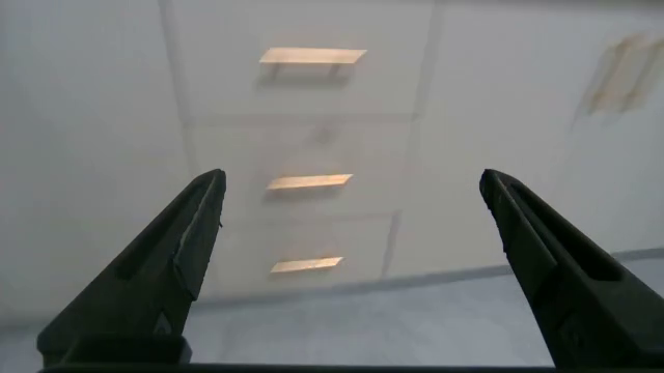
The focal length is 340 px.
closer: the point at [228, 262] or the point at [110, 131]	The point at [110, 131].
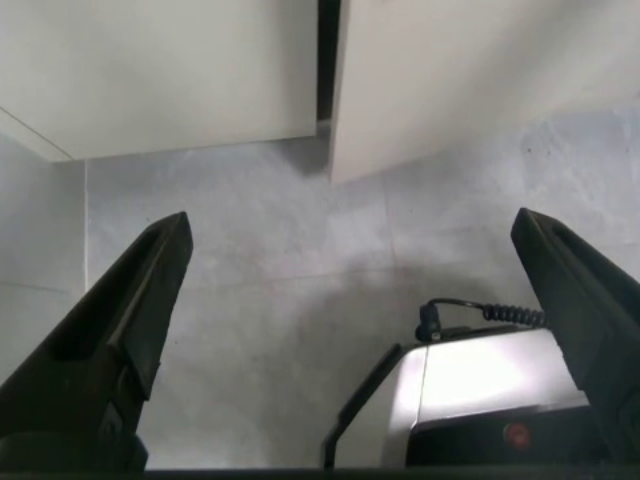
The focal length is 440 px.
closer: the point at [300, 276] or the point at [206, 48]	The point at [206, 48].
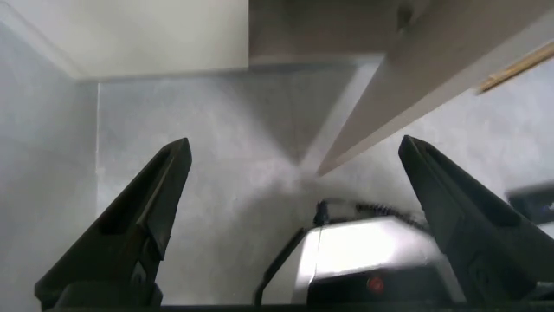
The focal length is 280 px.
closer: the point at [153, 143] or the point at [75, 180]	The point at [75, 180].
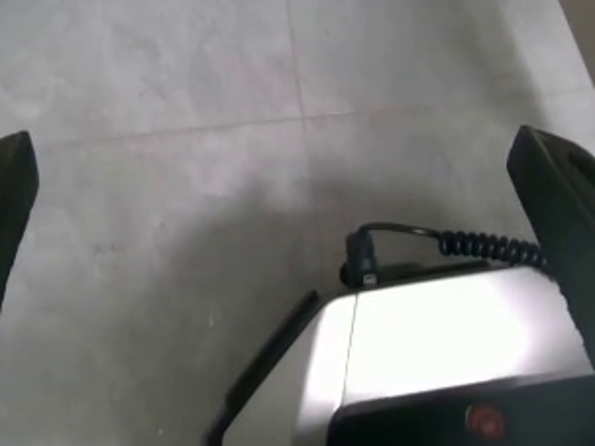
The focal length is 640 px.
closer: the point at [250, 211] or the point at [385, 393]	The point at [385, 393].
